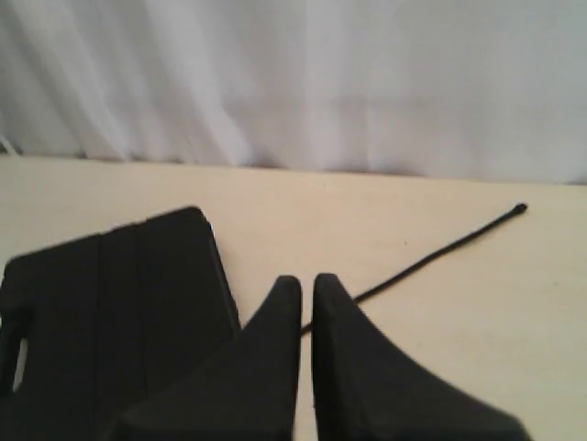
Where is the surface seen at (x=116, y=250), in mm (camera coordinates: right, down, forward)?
(-183, 50, 473)

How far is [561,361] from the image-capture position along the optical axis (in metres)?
0.387

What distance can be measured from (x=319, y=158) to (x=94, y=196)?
341mm

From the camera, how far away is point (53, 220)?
64.6cm

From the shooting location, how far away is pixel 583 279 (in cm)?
45.0

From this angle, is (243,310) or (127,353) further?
(243,310)

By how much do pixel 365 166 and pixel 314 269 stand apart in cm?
19.9

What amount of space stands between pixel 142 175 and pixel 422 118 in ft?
1.403

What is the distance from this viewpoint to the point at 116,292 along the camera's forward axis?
0.425 m

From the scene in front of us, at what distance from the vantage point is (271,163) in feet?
2.241

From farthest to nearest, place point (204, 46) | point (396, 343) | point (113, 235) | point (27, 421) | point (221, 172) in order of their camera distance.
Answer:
1. point (221, 172)
2. point (204, 46)
3. point (113, 235)
4. point (396, 343)
5. point (27, 421)

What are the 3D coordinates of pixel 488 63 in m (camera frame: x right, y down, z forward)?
(0.211, -0.149, 0.493)

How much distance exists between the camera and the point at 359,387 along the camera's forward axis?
0.065 meters

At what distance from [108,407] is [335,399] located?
1.067 feet

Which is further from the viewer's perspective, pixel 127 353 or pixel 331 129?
pixel 331 129

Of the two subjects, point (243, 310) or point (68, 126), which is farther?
point (68, 126)

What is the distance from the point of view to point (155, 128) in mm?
690

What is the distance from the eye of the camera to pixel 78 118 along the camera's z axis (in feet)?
2.317

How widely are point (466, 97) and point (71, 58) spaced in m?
0.525

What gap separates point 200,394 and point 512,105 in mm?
541

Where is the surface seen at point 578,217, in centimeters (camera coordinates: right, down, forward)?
(32.3, 1.7, 51.6)

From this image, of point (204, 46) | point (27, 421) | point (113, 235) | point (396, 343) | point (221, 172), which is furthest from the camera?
point (221, 172)

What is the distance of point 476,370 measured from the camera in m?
0.391
